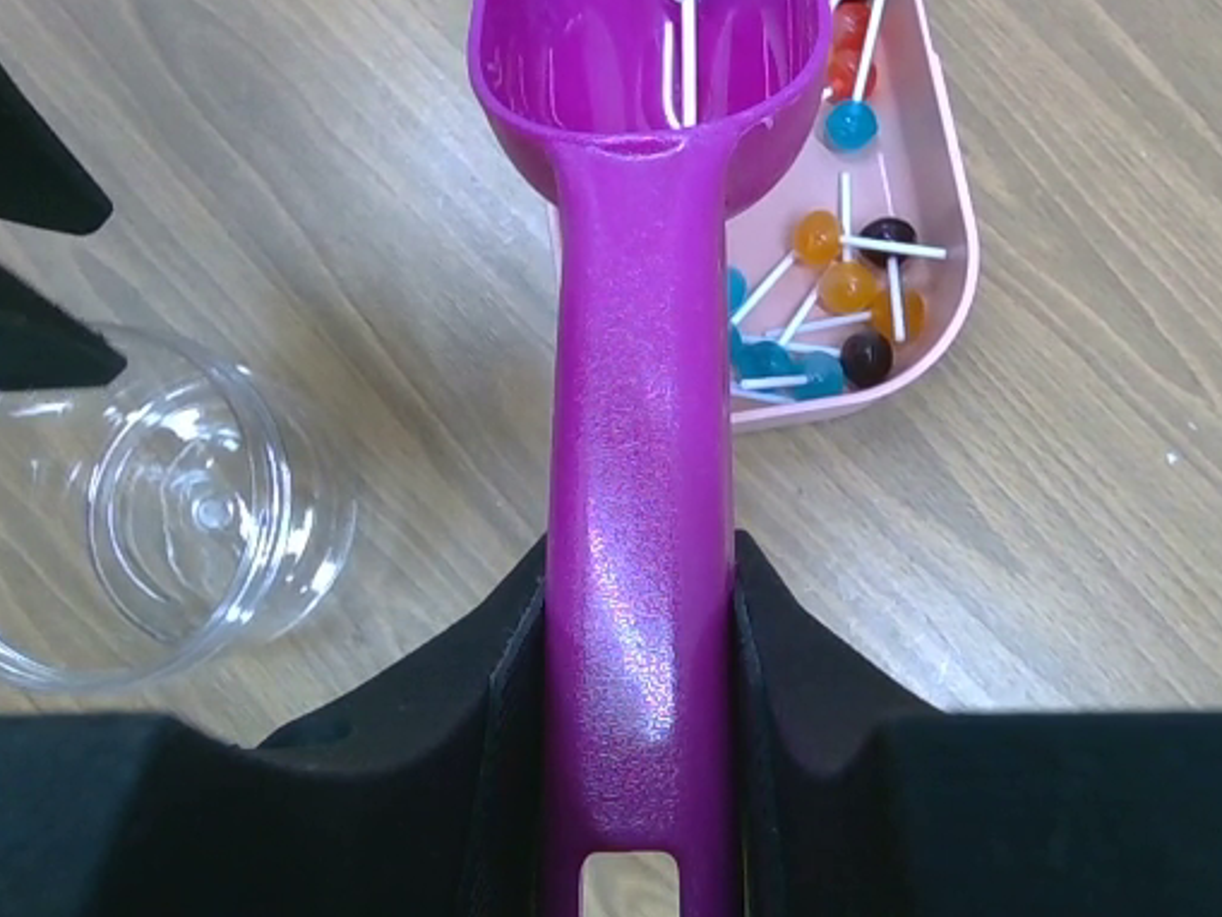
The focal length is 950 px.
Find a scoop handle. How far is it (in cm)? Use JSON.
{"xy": [639, 541], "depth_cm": 11.0}
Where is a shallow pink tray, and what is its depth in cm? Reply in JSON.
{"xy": [911, 181], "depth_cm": 26.1}
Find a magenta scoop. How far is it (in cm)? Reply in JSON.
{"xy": [570, 85], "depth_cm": 17.7}
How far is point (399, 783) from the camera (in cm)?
5.6
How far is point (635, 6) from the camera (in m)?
0.18
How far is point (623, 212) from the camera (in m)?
0.13
